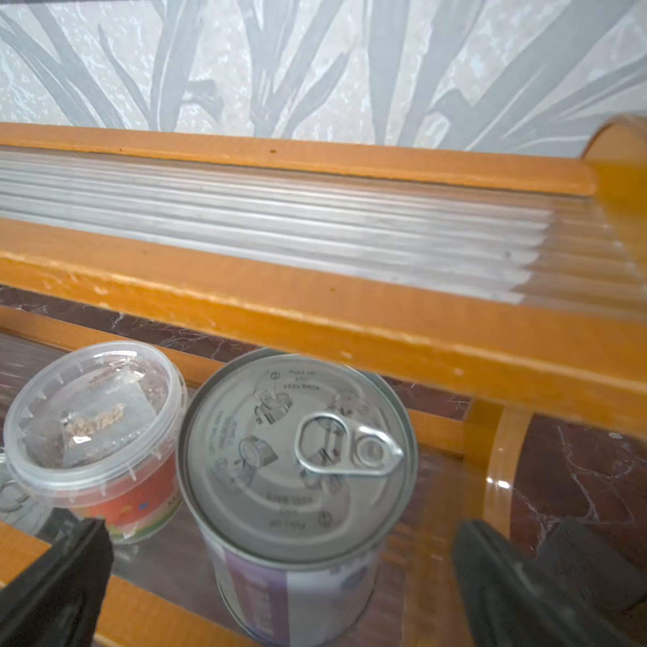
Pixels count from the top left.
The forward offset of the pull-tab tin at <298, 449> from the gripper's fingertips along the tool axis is 0.9 inches.
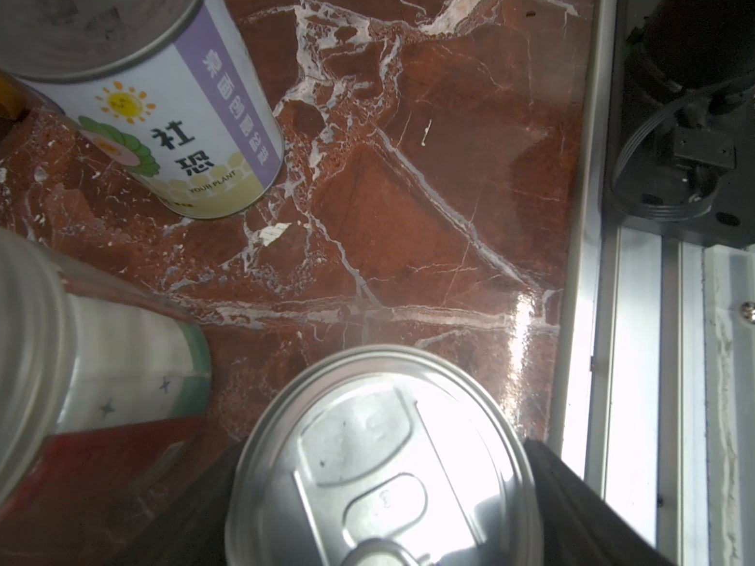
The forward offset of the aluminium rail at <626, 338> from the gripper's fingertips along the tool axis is 2.4 inches.
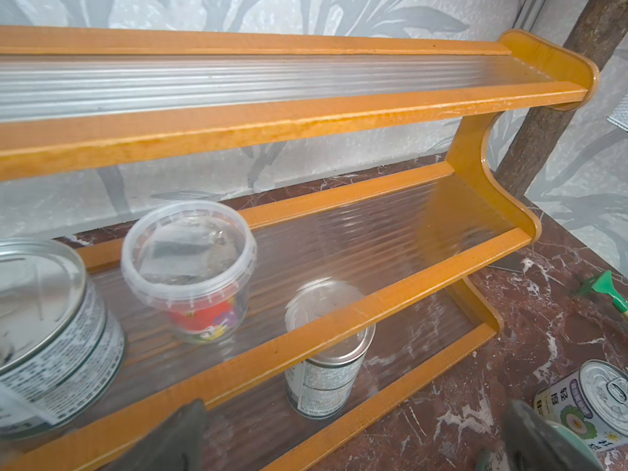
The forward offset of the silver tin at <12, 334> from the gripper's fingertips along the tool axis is 1.6 inches.
